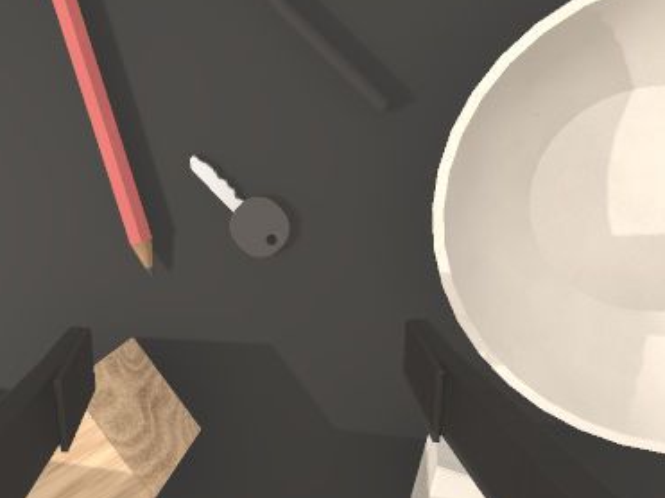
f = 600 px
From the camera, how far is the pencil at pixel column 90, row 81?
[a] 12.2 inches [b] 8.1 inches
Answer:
[b] 8.1 inches
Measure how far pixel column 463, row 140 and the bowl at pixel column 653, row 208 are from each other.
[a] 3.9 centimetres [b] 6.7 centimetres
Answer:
[b] 6.7 centimetres
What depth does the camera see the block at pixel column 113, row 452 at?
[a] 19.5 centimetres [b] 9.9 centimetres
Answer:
[a] 19.5 centimetres
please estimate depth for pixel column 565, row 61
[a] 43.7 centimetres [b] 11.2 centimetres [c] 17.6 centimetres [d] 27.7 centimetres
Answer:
[c] 17.6 centimetres
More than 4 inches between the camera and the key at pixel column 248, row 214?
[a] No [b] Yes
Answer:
[b] Yes
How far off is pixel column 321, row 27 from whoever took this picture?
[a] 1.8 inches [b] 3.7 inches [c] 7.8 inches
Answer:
[c] 7.8 inches
